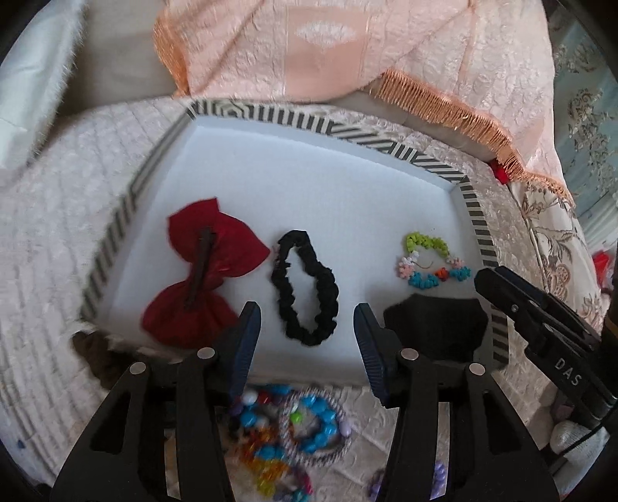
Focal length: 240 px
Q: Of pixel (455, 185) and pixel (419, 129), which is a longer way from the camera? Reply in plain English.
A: Pixel (419, 129) sits farther back.
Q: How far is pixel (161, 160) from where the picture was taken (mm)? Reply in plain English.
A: It's 168 millimetres away.
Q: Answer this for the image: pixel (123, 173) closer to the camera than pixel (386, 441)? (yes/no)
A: no
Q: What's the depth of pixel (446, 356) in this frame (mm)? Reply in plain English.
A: Pixel (446, 356) sits about 142 millimetres away.
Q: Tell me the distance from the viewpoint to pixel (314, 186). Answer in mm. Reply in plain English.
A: Approximately 212 millimetres.
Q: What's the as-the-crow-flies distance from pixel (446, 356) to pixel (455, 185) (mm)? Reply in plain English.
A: Looks like 217 millimetres.
